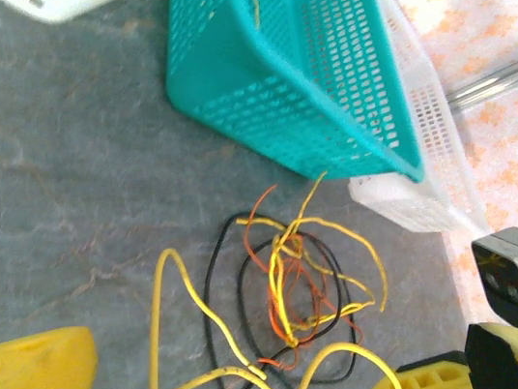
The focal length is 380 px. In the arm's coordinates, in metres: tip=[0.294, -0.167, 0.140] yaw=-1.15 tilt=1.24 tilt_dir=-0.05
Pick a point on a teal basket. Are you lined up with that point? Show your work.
Teal basket: at (302, 85)
Spot straight below the gripper: (45, 383)
Offset right in the image ≈ 0.047 m
Offset up in the image ≈ 0.147 m
Image right, in the arm's axes = (cos(yaw), sin(yaw)) = (cos(-1.15), sin(-1.15)) = (0.408, -0.913)
Image up, in the arm's axes = (-sin(yaw), cos(yaw)) = (0.913, 0.408)
Move = offset right × image right + offset up × image up = 0.047 × (0.408, -0.913) + 0.147 × (0.913, 0.408) = (0.153, 0.017) m
Target = tip + move = (0.294, -0.167) + (0.153, 0.017) = (0.447, -0.150) m
Length of the move = √(0.153² + 0.017²) = 0.154 m
Lined up (within 0.02 m)? 0.154 ≥ 0.02, so no
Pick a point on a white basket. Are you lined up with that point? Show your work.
White basket: at (439, 204)
Spot straight below the gripper: (45, 383)
Offset right in the image ≈ 0.301 m
Offset up in the image ≈ 0.190 m
Image right, in the arm's axes = (cos(yaw), sin(yaw)) = (cos(-1.15), sin(-1.15)) = (0.408, -0.913)
Image up, in the arm's axes = (-sin(yaw), cos(yaw)) = (0.913, 0.408)
Move = offset right × image right + offset up × image up = 0.301 × (0.408, -0.913) + 0.190 × (0.913, 0.408) = (0.296, -0.197) m
Target = tip + move = (0.294, -0.167) + (0.296, -0.197) = (0.590, -0.364) m
Length of the move = √(0.296² + (-0.197)²) = 0.356 m
Lined up (within 0.02 m)? 0.356 ≥ 0.02, so no
